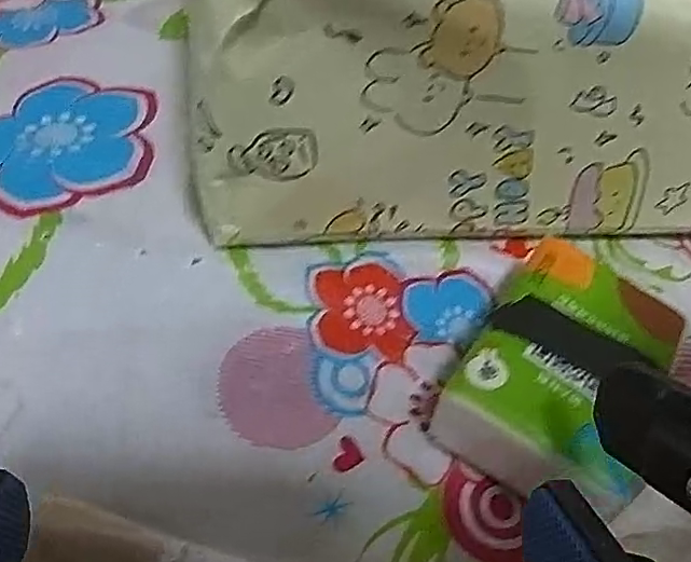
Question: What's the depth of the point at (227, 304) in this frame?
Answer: about 19.0 cm

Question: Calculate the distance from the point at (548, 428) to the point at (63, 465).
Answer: about 11.6 cm

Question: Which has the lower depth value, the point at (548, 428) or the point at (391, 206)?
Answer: the point at (548, 428)

